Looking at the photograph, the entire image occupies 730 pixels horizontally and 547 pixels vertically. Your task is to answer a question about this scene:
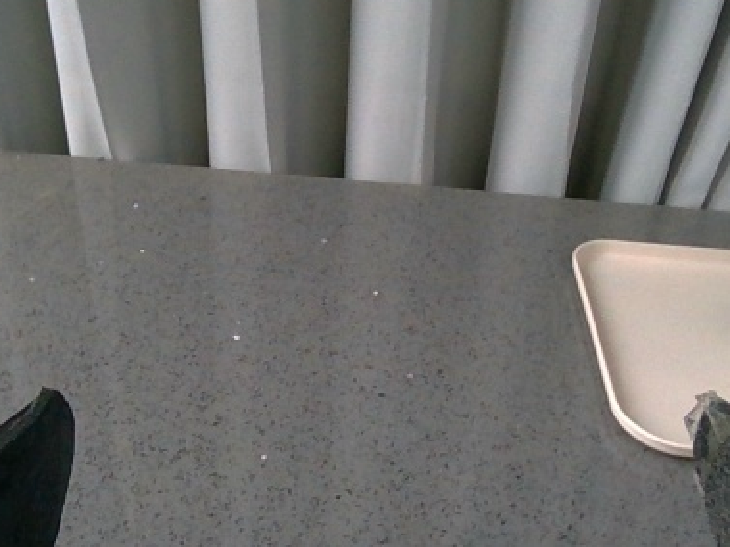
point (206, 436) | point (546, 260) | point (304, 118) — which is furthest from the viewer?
point (304, 118)

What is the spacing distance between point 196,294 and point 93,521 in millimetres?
200

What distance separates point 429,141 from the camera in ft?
2.224

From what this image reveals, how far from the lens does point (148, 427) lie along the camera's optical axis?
421mm

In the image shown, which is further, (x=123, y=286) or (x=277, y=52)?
(x=277, y=52)

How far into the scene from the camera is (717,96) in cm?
63.3

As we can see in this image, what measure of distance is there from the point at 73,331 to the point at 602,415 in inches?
13.05

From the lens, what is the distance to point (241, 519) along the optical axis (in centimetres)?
37.3

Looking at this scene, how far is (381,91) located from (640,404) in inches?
13.12

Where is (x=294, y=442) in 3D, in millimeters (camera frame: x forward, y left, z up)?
(419, 39, -92)

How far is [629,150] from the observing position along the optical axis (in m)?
0.680

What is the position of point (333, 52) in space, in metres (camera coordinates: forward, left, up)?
(0.672, 0.028, 0.195)

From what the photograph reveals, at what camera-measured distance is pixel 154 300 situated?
1.718ft

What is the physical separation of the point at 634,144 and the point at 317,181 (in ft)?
0.910

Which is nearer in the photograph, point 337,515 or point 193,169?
point 337,515

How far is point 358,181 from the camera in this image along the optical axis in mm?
706

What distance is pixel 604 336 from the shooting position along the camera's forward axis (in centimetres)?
52.2

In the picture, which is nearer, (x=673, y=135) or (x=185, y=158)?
(x=673, y=135)

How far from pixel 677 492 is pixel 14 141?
0.640m

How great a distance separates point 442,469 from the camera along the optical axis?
41.2 centimetres

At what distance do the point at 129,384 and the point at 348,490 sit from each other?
0.149 m

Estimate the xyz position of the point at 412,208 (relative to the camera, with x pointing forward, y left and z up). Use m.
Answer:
(0.667, -0.040, 0.057)

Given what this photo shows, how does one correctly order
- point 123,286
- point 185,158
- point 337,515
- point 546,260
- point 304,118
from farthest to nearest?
point 185,158 → point 304,118 → point 546,260 → point 123,286 → point 337,515
